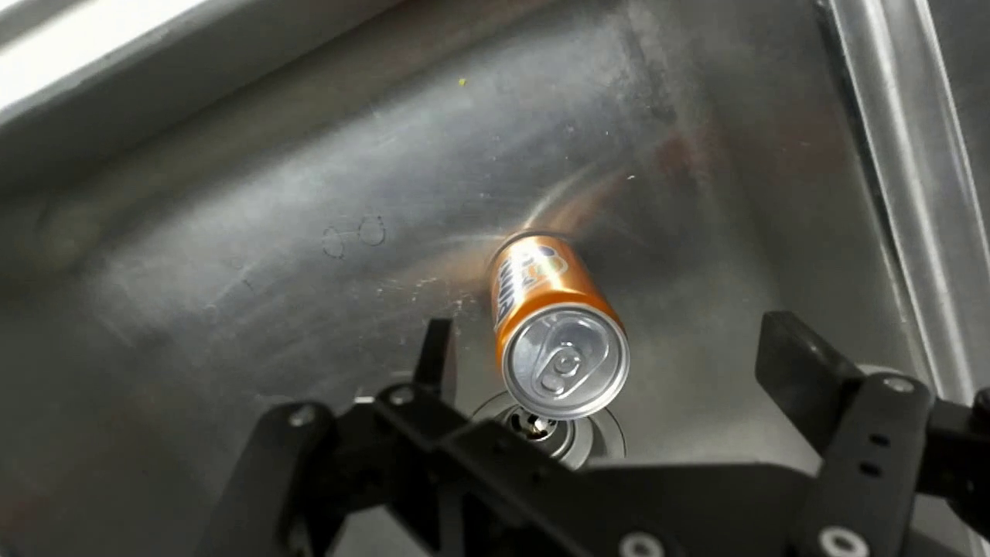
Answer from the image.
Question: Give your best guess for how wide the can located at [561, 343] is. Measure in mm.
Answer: Roughly 52mm.

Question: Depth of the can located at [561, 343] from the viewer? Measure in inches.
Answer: Somewhere near 9in.

